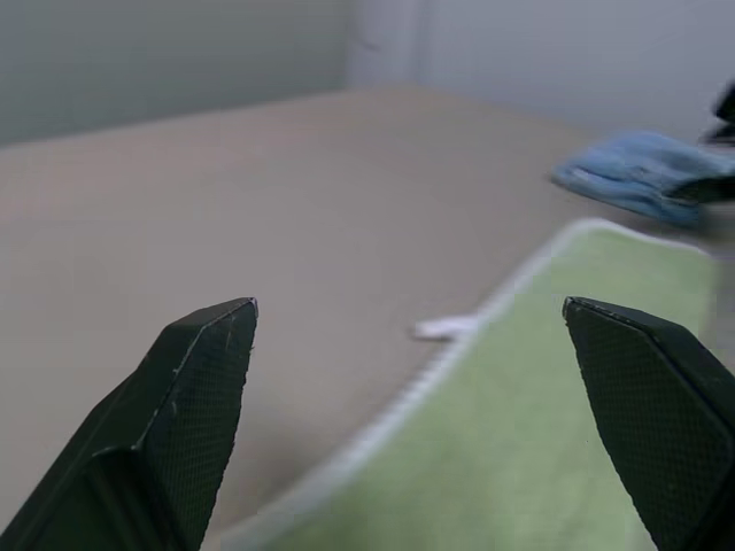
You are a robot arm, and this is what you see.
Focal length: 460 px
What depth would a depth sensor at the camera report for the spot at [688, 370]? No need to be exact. 7 cm.
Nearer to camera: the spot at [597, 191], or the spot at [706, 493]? The spot at [706, 493].
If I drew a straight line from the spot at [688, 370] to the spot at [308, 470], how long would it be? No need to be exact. 17 cm.
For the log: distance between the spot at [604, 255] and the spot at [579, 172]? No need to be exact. 17 cm.
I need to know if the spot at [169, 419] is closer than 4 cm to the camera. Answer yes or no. No.
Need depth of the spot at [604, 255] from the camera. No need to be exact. 39 cm.
